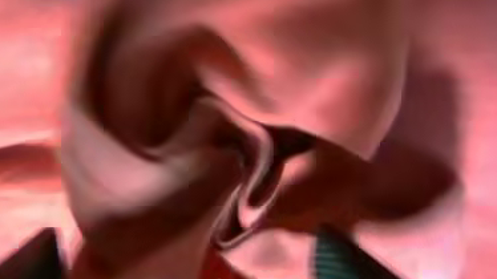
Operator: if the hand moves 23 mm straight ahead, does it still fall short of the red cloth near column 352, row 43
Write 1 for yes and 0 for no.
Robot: 1
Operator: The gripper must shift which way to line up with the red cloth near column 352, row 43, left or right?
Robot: right
